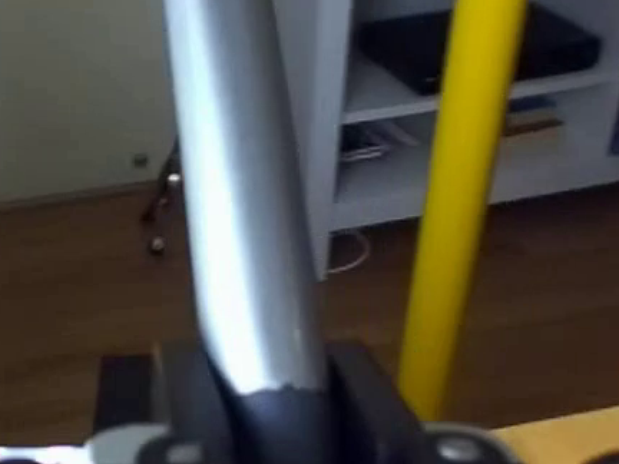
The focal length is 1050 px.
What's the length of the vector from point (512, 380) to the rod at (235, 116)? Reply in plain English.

The distance from point (512, 380) to the rod at (235, 116) is 166.7 centimeters.

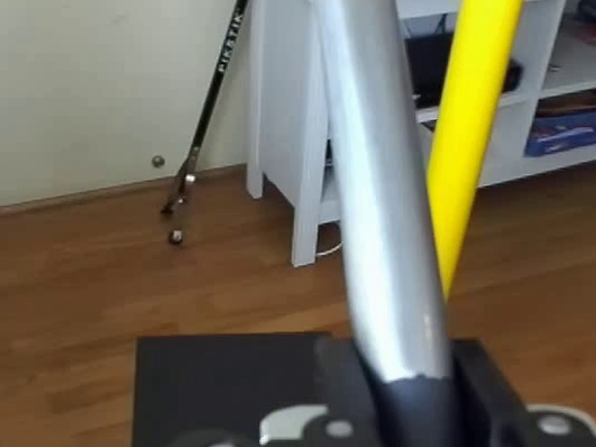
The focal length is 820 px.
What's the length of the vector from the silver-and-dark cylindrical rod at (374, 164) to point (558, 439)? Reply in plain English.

The distance from the silver-and-dark cylindrical rod at (374, 164) to point (558, 439) is 6.6 centimeters.

